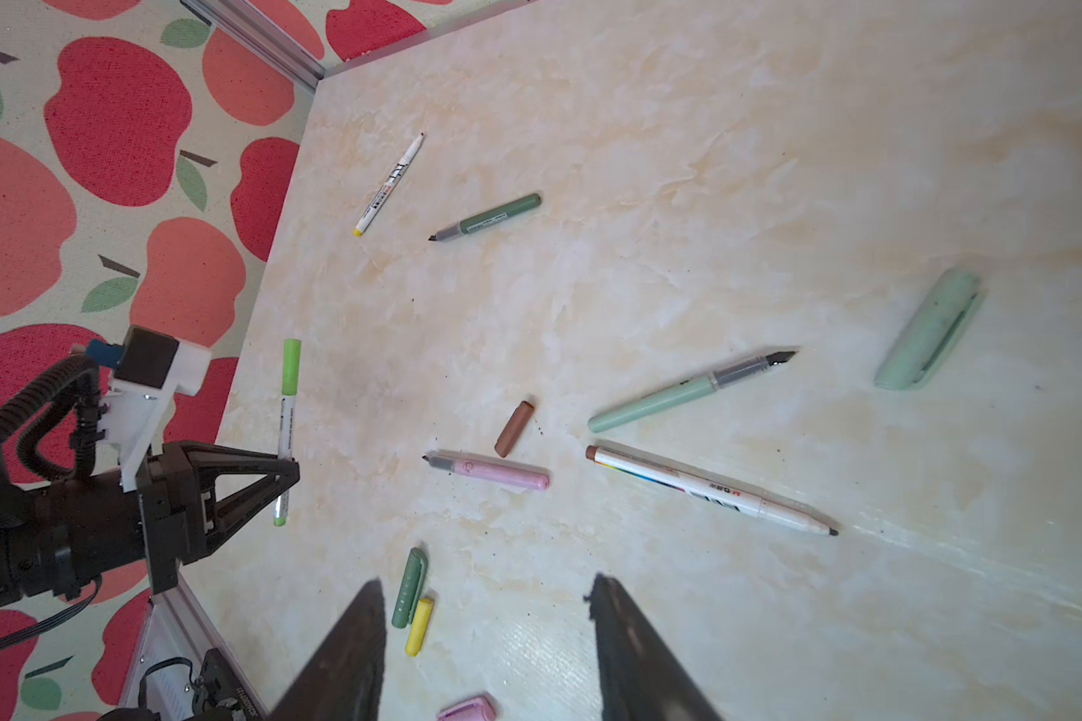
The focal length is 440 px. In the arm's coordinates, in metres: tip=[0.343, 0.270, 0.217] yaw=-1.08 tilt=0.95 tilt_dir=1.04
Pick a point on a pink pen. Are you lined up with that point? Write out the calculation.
Pink pen: pixel (475, 467)
Where the gripper would land if lowered vertically: (694, 533)
Offset right in the picture ≈ -0.151 m
Offset up in the picture ≈ 0.041 m
Picture right, in the arm's axes = (cos(yaw), sin(yaw)) = (cos(-1.08), sin(-1.08)) = (0.471, -0.882)
Picture up, in the arm's axes = (-sin(yaw), cos(yaw)) = (0.882, 0.471)
Move = offset right * picture right + offset up * picture up = -0.151 * (0.471, -0.882) + 0.041 * (0.882, 0.471) = (-0.035, 0.152) m
New position = tip + move = (0.343, 0.270) + (-0.035, 0.152) = (0.308, 0.422) m
Distance to move = sqrt((-0.035)^2 + 0.152^2) = 0.156 m
Lined up (within 0.02 m)? 0.156 >= 0.02, so no
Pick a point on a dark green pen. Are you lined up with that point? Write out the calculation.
Dark green pen: pixel (527, 202)
Where the gripper would land if lowered vertically: (694, 533)
Offset right in the picture ≈ -0.093 m
Offset up in the picture ≈ 0.238 m
Picture right, in the arm's axes = (cos(yaw), sin(yaw)) = (cos(-1.08), sin(-1.08)) = (0.471, -0.882)
Picture up, in the arm's axes = (-sin(yaw), cos(yaw)) = (0.882, 0.471)
Move = offset right * picture right + offset up * picture up = -0.093 * (0.471, -0.882) + 0.238 * (0.882, 0.471) = (0.166, 0.194) m
New position = tip + move = (0.343, 0.270) + (0.166, 0.194) = (0.509, 0.464) m
Distance to move = sqrt(0.166^2 + 0.194^2) = 0.255 m
Lined up (within 0.02 m)? 0.255 >= 0.02, so no
